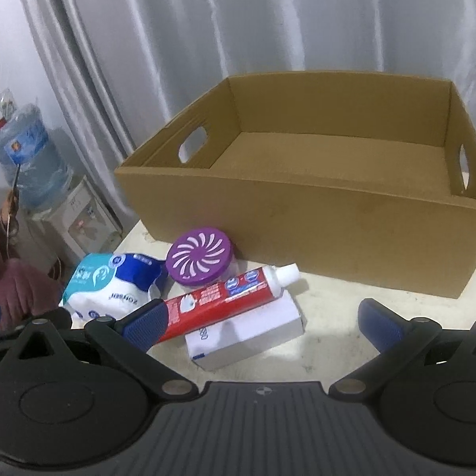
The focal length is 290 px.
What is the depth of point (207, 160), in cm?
40.9
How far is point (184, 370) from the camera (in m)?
0.228
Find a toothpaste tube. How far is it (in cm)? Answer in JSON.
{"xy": [206, 306], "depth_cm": 21.9}
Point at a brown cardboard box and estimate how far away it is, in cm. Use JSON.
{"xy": [329, 145], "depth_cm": 41.8}
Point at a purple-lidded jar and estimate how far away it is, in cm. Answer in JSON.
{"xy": [201, 258], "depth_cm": 25.3}
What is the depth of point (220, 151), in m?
0.433
